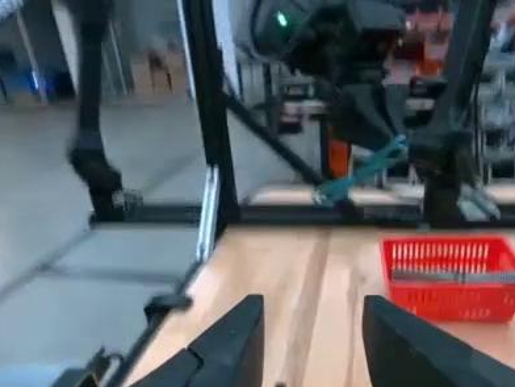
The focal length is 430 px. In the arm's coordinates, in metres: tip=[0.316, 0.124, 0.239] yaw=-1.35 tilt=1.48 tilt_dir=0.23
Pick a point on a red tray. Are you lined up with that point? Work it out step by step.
Red tray: pixel (456, 302)
Where the gripper would land if it went straight down: below the image
Gap right in the image ≈ 0.165 m
Gap up in the image ≈ 0.292 m
Image right, in the arm's axes = (cos(yaw), sin(yaw)) = (cos(-1.35), sin(-1.35)) = (0.219, -0.976)
Image up, in the arm's axes = (-sin(yaw), cos(yaw)) = (0.976, 0.219)
Move = gap right × image right + gap up × image up = 0.165 × (0.219, -0.976) + 0.292 × (0.976, 0.219) = (0.321, -0.097) m
Goal = tip + move = (0.316, 0.124) + (0.321, -0.097) = (0.637, 0.027) m
Distance to move = √(0.321² + (-0.097)²) = 0.335 m
Lined up (within 0.02 m)? 0.335 ≥ 0.02, so no
